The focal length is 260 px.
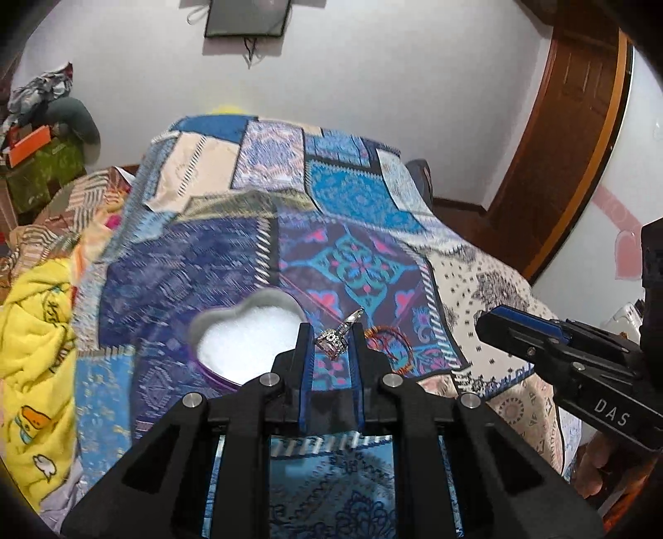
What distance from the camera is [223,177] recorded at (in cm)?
50.6

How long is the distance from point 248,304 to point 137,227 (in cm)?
24.7

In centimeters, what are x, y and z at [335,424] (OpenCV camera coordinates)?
(0.2, 12.4, 17.4)

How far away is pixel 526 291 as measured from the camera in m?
0.329

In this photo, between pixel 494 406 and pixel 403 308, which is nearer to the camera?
pixel 494 406

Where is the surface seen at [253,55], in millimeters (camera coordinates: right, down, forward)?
(-402, -1071, 911)

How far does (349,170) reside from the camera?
2.132 ft

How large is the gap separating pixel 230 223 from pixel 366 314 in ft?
0.635

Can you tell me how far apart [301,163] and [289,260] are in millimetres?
415

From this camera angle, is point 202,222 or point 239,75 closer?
point 202,222

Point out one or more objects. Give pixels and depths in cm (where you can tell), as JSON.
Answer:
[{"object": "stone-set ring", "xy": [335, 337]}, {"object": "patchwork bedspread", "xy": [363, 199], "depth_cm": 59.4}]

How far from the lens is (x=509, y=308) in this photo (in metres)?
0.135

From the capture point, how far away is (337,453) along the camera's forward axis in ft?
0.501

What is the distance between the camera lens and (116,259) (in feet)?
0.742

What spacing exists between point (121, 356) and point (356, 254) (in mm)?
282

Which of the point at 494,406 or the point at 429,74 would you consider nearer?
the point at 494,406

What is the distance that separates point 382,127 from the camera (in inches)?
54.05

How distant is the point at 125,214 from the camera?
366 mm
